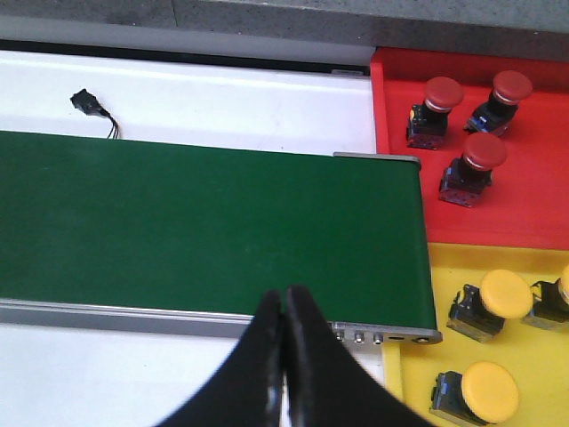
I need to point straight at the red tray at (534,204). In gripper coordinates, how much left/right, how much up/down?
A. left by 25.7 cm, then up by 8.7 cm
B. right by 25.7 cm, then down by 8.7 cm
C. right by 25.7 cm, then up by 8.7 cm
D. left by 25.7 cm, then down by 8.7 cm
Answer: B. right by 25.7 cm, then down by 8.7 cm
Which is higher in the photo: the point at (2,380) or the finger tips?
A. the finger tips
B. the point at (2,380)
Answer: A. the finger tips
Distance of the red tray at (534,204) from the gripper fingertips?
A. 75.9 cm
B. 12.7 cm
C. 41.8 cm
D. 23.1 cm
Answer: C. 41.8 cm
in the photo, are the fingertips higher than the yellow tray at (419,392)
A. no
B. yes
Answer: B. yes
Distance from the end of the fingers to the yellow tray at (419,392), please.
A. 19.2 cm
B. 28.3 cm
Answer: B. 28.3 cm
